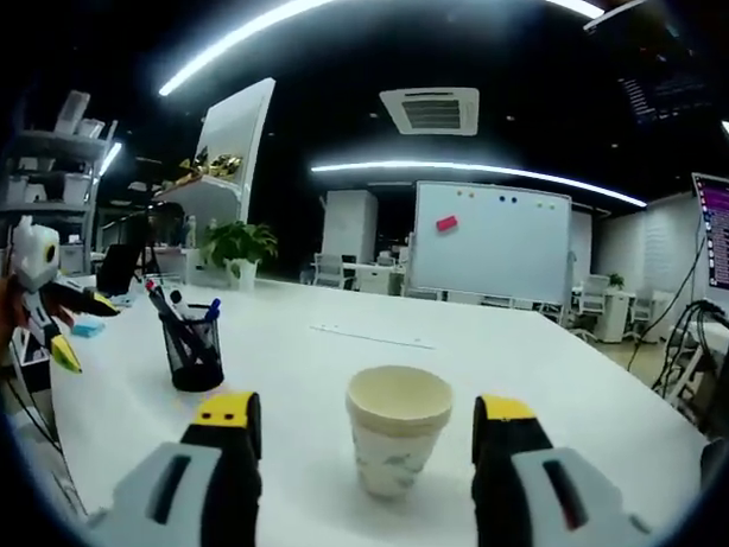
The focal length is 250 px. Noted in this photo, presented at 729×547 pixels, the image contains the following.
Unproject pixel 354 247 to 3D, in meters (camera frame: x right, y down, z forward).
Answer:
(-0.236, -0.613, 5.850)

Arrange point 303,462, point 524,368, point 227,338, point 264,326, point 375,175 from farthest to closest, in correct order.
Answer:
point 375,175, point 264,326, point 227,338, point 524,368, point 303,462

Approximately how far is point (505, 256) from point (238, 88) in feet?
10.160

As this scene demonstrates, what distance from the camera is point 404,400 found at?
0.459ft

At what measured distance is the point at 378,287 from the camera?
3.294 m

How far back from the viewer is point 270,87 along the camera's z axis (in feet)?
4.044

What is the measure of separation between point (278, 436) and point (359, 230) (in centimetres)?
572.5

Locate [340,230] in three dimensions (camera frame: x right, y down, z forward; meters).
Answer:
(-0.583, -1.027, 5.933)

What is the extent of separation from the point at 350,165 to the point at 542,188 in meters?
3.774

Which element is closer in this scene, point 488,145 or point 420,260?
point 420,260

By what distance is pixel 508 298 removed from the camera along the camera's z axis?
113.3cm

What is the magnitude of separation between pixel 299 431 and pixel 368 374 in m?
0.121

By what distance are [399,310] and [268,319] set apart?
0.444m

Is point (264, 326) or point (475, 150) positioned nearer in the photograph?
point (264, 326)

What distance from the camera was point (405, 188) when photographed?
5.646 meters

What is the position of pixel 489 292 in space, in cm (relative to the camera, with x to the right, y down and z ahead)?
(64.4, 9.6, 117.3)

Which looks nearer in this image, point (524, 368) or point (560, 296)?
point (524, 368)

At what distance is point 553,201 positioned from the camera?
1.016 m

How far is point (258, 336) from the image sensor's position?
489 mm

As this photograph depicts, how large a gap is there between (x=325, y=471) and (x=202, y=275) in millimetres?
1182

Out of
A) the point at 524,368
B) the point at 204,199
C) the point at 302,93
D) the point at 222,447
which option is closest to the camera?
the point at 222,447

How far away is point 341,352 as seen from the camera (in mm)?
448

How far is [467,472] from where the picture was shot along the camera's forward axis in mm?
155
